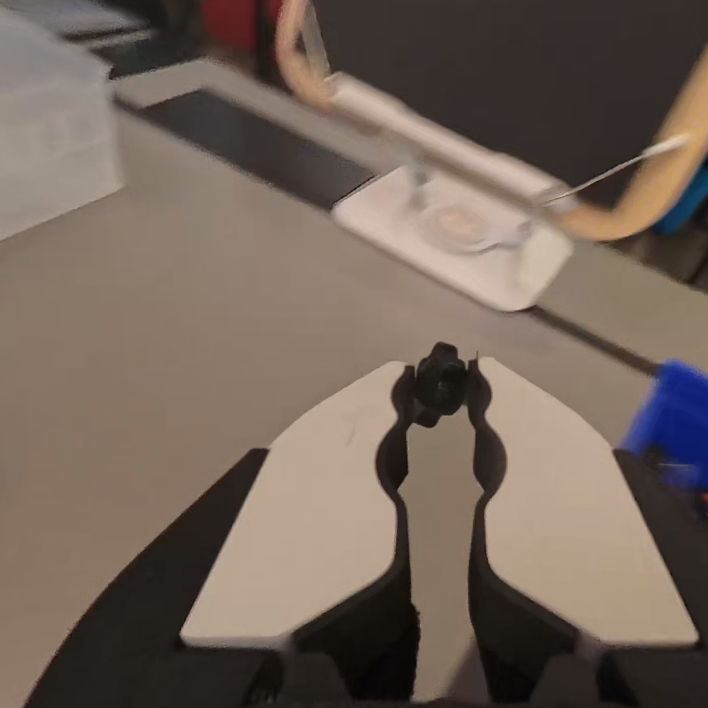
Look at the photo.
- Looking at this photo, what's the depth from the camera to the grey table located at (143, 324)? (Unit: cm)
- 41.5cm
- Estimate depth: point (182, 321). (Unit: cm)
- 42.0cm
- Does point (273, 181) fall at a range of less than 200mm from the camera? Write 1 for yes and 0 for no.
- 0
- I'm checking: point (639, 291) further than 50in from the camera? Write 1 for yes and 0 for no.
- 0
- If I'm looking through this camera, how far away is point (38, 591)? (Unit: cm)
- 28.0cm
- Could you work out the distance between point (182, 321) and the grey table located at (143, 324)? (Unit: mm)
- 27mm
